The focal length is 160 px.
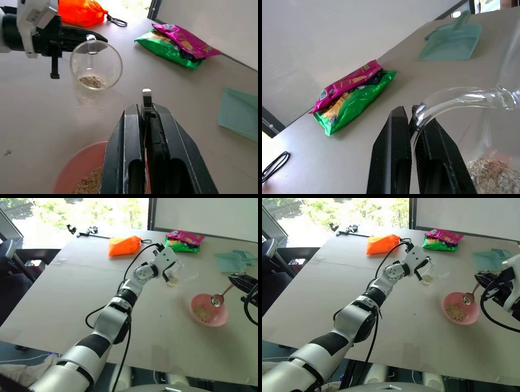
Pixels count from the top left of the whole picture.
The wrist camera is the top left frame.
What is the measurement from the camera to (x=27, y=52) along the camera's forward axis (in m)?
0.222

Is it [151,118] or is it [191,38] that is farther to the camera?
[191,38]

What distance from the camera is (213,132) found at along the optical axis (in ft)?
1.153

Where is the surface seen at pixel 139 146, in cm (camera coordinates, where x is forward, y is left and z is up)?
(6.1, -0.4, -1.8)

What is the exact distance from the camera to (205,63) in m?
0.524

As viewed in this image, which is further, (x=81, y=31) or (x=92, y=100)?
(x=92, y=100)

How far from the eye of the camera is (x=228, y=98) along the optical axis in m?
0.436

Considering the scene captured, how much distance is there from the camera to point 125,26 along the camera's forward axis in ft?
1.864

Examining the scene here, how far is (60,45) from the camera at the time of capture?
0.758 ft

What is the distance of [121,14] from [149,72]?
324 millimetres

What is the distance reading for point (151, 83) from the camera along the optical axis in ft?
1.338

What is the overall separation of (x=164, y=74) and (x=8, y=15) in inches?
13.99

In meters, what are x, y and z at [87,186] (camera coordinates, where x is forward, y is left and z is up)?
(0.226, 0.058, -0.127)

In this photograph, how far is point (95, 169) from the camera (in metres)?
0.237

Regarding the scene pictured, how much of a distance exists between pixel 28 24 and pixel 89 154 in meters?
0.185

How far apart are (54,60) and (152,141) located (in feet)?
0.712

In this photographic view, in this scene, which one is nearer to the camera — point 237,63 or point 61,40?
point 61,40

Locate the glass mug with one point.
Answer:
(96, 66)
